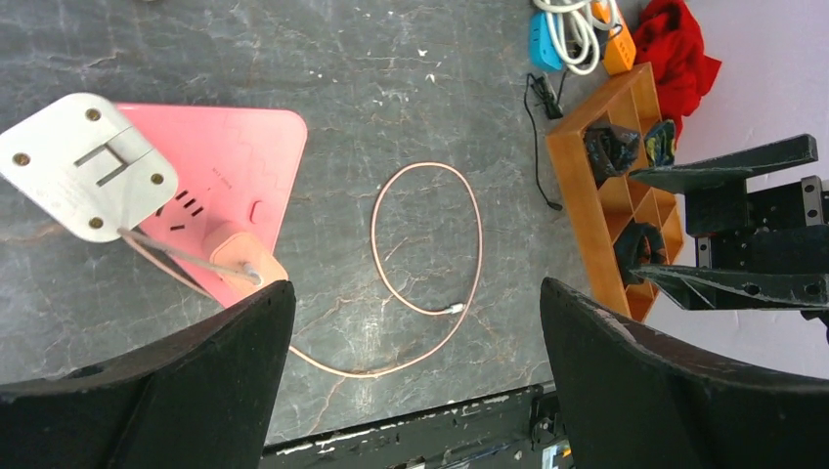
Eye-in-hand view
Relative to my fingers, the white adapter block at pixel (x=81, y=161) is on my left.
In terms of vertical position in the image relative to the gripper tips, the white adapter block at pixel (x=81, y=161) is further up.
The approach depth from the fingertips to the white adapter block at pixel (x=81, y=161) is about 7.9 cm.
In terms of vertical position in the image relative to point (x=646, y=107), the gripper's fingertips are further down.
